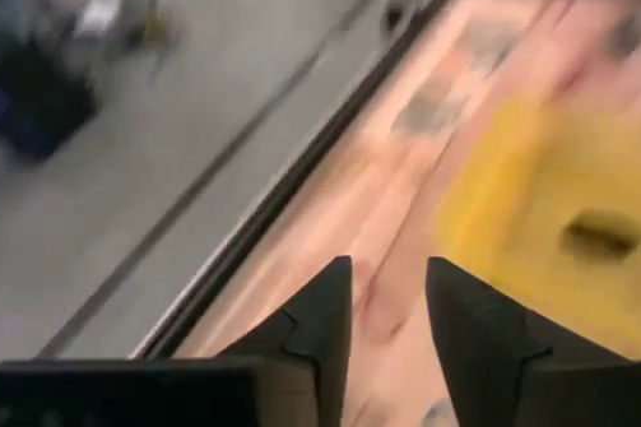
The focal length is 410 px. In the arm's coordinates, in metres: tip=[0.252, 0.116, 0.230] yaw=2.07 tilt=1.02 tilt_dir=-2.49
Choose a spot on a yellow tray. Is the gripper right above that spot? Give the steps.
Yellow tray: pixel (599, 210)
Going straight down, the gripper lands at: (446, 422)
Offset right in the image ≈ 0.144 m
Offset up in the image ≈ 0.146 m
Image right, in the arm's axes = (cos(yaw), sin(yaw)) = (cos(2.07), sin(2.07)) = (-0.479, 0.878)
Image up, in the arm's axes = (-sin(yaw), cos(yaw)) = (-0.878, -0.479)
Move = offset right × image right + offset up × image up = 0.144 × (-0.479, 0.878) + 0.146 × (-0.878, -0.479) = (-0.197, 0.056) m
Goal = tip + move = (0.252, 0.116) + (-0.197, 0.056) = (0.055, 0.172) m
Distance to move = √((-0.197)² + 0.056²) = 0.205 m
Lined up (within 0.02 m)? 0.205 ≥ 0.02, so no
